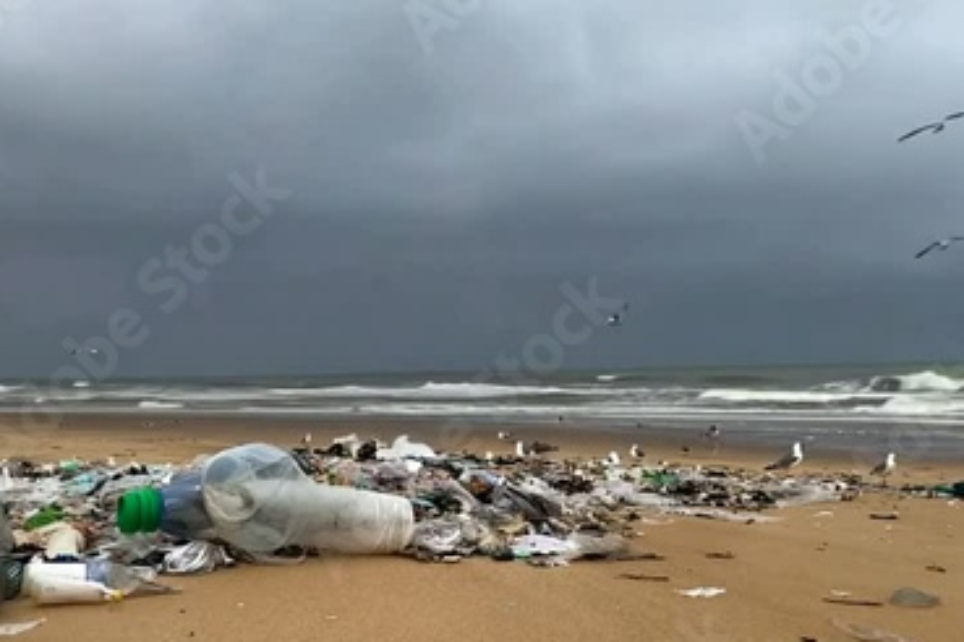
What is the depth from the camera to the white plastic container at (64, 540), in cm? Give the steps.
Opposite edges: (45, 543), (85, 543)
Physical span across the line of sight: about 24.8 cm
Span in pixels = 85 - 45 = 40 px
Focal length: about 900 px
Depth = focal length * physical span / span in pixels = 900 * 24.8 / 40 = 558.0 cm
